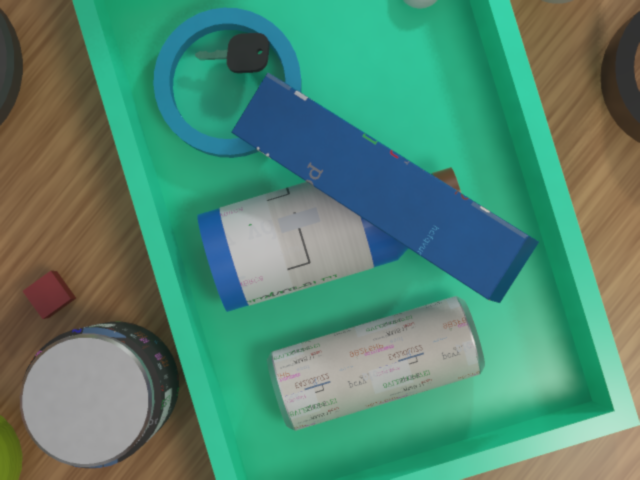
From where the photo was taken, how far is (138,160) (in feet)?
2.870

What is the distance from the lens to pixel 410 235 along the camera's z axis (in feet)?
2.726

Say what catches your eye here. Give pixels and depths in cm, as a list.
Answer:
- block (49, 294): 92.5 cm

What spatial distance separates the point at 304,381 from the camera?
890mm

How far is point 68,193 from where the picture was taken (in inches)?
37.37

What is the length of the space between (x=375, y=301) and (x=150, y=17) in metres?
0.243

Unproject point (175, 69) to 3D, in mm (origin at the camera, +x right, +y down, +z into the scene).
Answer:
(-97, -114, 948)

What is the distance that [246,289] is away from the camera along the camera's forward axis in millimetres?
888

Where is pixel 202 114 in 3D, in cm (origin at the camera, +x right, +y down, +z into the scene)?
(-7.9, -8.4, 94.8)

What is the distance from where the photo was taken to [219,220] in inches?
35.05

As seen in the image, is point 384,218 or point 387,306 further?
point 387,306

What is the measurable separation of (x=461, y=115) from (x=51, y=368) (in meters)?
0.324

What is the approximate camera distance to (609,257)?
0.948 m

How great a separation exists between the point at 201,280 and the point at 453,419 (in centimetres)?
19.2

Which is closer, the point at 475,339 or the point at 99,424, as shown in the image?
the point at 99,424

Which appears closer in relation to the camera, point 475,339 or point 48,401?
point 48,401

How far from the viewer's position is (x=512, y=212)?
3.104 feet

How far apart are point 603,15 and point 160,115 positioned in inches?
12.04
